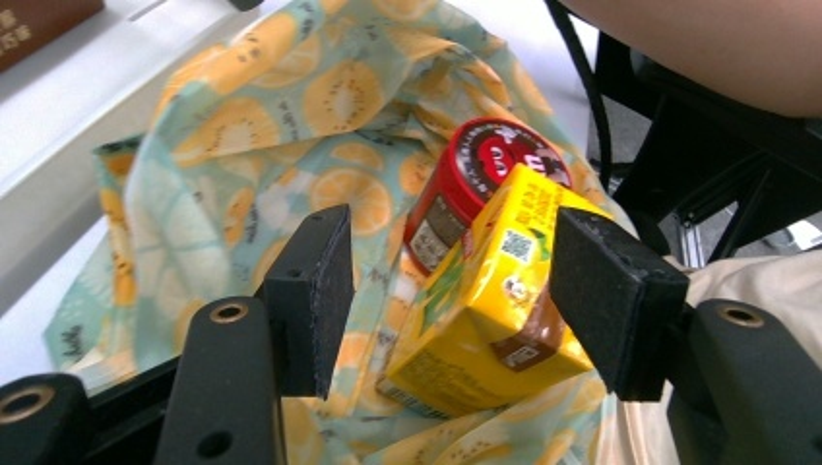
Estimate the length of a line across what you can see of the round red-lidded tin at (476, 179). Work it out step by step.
Actual span ≈ 8.3 cm
Edges: (408, 221), (544, 139)
Span in pixels = √((544 - 408)² + (221 - 139)²) = 159 px
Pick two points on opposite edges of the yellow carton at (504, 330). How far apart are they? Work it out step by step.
Actual span ≈ 9.5 cm
Edges: (463, 413), (573, 195)
Span in pixels = √((573 - 463)² + (413 - 195)²) = 244 px
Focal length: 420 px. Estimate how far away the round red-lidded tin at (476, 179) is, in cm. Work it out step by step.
Depth = focal length × actual span / span in pixels = 420 × 8.3 / 159 = 21.9 cm
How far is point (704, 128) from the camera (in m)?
0.37
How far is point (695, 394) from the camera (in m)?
0.07
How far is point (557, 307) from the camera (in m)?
0.12
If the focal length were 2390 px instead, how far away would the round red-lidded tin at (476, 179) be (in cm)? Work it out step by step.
Depth = focal length × actual span / span in pixels = 2390 × 8.3 / 159 = 124.8 cm
